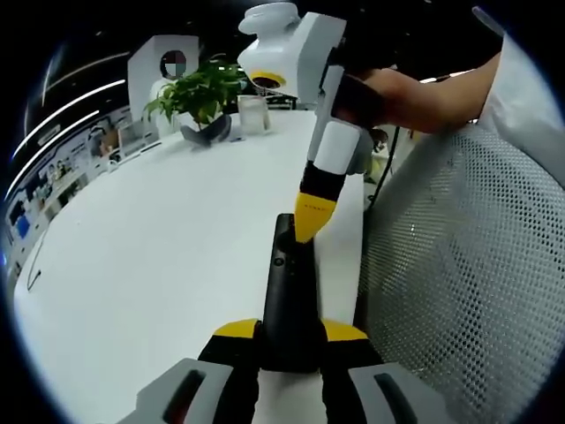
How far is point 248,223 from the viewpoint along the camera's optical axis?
0.218 metres

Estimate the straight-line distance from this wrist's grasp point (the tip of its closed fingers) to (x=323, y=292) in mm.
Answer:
35

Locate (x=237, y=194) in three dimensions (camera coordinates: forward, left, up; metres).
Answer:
(0.271, 0.082, 0.049)

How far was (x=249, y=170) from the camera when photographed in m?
0.340

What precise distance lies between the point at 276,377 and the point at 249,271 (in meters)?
0.098

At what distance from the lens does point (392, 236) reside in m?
0.157

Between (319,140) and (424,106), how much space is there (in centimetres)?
9.5

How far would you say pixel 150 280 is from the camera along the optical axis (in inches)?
5.93

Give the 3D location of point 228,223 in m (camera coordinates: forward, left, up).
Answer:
(0.220, 0.078, 0.004)

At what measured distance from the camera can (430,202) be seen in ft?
0.400

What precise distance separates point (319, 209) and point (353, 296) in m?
0.076

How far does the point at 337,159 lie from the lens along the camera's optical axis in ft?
0.346

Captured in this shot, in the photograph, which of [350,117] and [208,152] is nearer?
[350,117]

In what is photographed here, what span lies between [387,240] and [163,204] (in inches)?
12.86

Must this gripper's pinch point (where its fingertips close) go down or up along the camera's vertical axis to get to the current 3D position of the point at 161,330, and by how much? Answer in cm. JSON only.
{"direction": "down", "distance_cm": 3.9}

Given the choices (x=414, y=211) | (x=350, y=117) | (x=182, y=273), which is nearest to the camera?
(x=350, y=117)

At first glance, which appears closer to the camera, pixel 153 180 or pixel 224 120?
pixel 153 180

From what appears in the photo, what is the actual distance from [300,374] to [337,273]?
0.301 feet

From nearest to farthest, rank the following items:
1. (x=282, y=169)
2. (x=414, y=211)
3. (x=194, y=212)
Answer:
(x=414, y=211) → (x=194, y=212) → (x=282, y=169)

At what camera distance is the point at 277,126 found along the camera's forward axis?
0.677 meters

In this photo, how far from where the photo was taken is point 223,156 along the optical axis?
0.410 metres

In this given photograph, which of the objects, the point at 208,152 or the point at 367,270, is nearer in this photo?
the point at 367,270

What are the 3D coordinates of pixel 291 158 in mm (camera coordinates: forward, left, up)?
(383, 1, 147)

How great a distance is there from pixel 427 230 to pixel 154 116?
9.968ft

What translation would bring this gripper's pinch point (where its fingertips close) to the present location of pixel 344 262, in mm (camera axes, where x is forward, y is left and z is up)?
(44, -52, 17)

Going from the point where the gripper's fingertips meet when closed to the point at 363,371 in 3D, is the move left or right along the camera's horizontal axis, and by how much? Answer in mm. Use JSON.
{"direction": "right", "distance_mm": 31}

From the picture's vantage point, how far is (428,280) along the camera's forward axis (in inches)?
3.96
